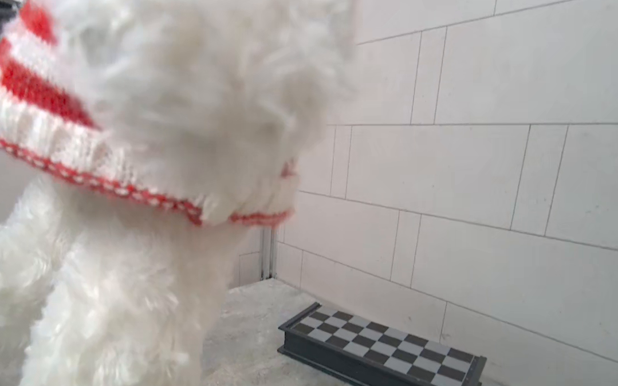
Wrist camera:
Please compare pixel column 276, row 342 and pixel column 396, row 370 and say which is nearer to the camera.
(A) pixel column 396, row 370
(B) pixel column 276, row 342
A
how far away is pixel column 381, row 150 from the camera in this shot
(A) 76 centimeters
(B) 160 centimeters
A
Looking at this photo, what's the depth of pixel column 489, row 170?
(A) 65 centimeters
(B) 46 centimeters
A
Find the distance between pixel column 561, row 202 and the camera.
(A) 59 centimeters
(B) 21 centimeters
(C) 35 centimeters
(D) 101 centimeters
A
